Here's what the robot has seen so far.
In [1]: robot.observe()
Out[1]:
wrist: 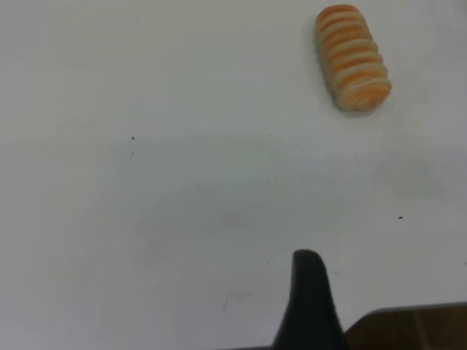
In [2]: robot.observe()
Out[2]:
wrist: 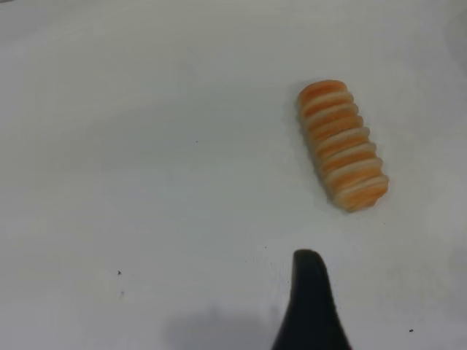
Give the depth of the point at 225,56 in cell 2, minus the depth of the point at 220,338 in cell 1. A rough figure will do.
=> 14 centimeters
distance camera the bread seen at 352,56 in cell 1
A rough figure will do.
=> 51 centimeters
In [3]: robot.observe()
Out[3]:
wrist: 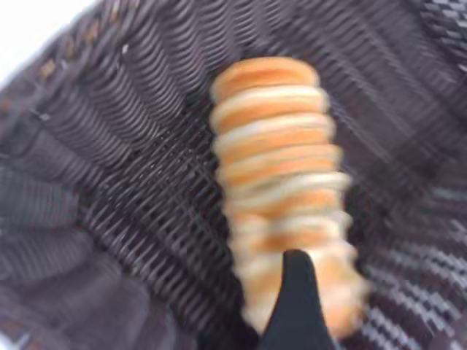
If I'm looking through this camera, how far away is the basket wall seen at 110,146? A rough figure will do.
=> 26 centimeters
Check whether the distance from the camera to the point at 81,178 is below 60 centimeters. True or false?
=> true
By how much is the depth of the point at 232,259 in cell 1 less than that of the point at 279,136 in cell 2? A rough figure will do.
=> 7 centimeters
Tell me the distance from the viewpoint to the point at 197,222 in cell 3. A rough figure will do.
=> 27 centimeters
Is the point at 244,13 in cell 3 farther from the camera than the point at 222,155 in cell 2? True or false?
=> false
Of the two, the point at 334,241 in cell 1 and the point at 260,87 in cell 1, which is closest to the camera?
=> the point at 334,241 in cell 1
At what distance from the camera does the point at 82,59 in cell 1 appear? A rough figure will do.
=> 55 centimeters
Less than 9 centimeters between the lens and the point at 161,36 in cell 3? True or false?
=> false
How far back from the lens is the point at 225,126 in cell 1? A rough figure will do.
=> 51 centimeters
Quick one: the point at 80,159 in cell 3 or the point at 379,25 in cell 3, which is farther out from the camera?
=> the point at 379,25 in cell 3
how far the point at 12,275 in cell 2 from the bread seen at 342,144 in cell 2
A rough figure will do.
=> 36 centimeters
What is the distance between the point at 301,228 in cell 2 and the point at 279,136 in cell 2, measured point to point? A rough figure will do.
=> 11 centimeters
